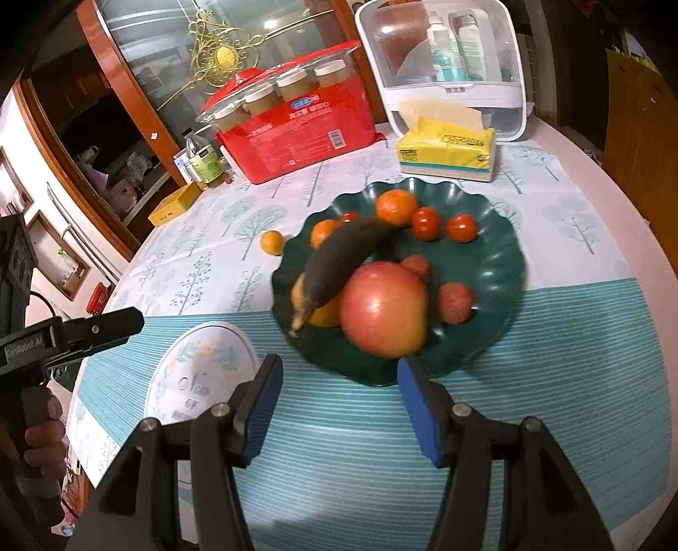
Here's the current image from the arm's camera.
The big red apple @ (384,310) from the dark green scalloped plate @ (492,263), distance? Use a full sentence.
A straight line from the big red apple @ (384,310) to the dark green scalloped plate @ (492,263) would be 12.3 centimetres long.
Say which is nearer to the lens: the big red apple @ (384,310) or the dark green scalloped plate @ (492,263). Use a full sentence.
Comparing how far the big red apple @ (384,310) and the dark green scalloped plate @ (492,263) are from the camera, the nearer is the big red apple.
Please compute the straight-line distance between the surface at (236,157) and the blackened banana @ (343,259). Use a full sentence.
The segment joining the surface at (236,157) and the blackened banana @ (343,259) has a length of 41.9 centimetres.
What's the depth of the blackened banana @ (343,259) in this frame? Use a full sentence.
The camera sees the blackened banana @ (343,259) at a depth of 17.4 centimetres.
